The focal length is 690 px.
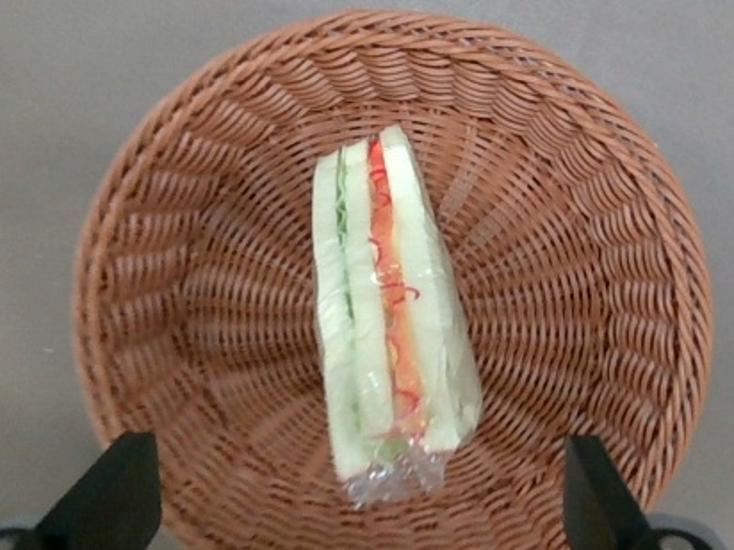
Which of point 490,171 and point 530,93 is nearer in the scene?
point 530,93

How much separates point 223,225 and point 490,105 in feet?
0.48

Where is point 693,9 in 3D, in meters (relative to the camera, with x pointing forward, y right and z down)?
(0.319, 0.160, -0.130)

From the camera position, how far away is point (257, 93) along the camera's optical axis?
31.2 centimetres

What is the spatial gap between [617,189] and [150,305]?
232 mm

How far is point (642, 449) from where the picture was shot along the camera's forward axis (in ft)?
1.05

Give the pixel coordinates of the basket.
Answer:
(592, 251)

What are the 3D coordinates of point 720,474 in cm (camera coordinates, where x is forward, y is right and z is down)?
(37.3, 19.4, 11.0)

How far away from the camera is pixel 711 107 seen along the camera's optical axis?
1.078ft

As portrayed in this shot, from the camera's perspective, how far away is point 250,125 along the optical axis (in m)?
0.33

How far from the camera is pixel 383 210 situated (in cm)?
28.9

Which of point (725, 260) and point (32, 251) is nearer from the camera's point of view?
point (725, 260)

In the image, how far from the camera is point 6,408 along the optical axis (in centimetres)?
40.8

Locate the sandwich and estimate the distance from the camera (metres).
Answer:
(387,305), 0.270 metres

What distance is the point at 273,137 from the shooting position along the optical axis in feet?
1.13

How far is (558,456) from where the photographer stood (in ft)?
1.18

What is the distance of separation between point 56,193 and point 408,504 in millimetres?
251

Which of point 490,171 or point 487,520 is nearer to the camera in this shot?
point 490,171

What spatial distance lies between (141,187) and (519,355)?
0.20 meters
